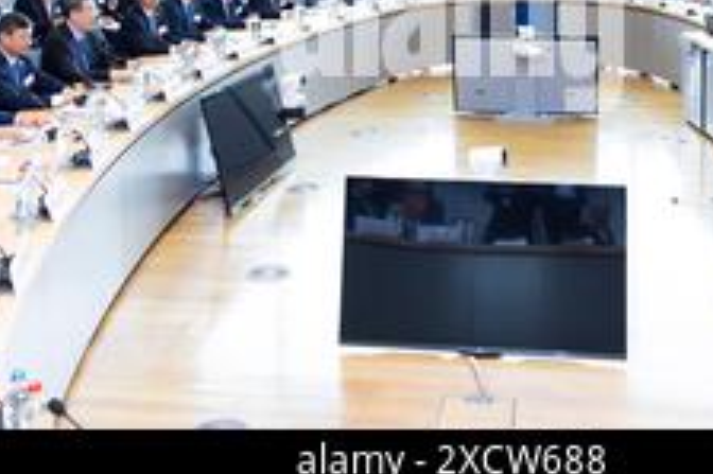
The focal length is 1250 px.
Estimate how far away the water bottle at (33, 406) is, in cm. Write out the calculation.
Endpoints: (35, 378), (34, 428)
Real size ≈ 11.0 cm
Apparent size = sqrt((35 - 34)^2 + (428 - 378)^2) = 50 px
Distance = focal length * real size / apparent size = 1250 * 11.0 / 50 = 275.0 cm
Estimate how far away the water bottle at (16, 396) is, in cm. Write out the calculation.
Endpoints: (17, 369), (16, 429)
Real size ≈ 12.9 cm
Apparent size = sqrt((17 - 16)^2 + (429 - 369)^2) = 60 px
Distance = focal length * real size / apparent size = 1250 * 12.9 / 60 = 268.8 cm
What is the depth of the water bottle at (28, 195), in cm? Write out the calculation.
Endpoints: (29, 162), (29, 226)
Real size ≈ 22.5 cm
Apparent size = 226 - 162 = 64 px
Distance = focal length * real size / apparent size = 1250 * 22.5 / 64 = 439.5 cm
